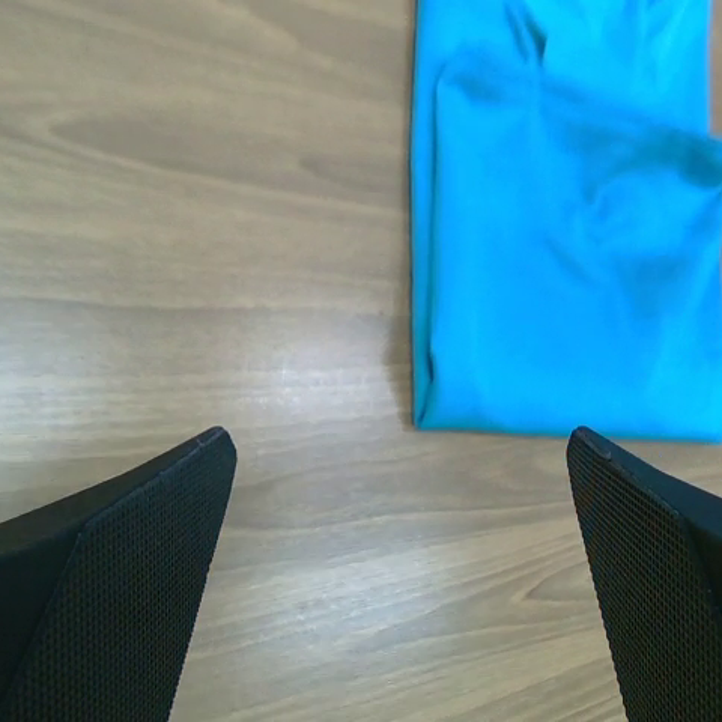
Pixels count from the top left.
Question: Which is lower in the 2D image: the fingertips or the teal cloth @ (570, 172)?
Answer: In the 2D image, the fingertips appear lower than the teal cloth @ (570, 172).

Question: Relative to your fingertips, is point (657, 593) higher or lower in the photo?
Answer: Point (657, 593) is lower in the photo.

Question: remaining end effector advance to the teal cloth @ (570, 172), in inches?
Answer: Close to 8.3 in.

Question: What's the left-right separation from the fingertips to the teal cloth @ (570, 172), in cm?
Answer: Should be 8.9 cm to the right.

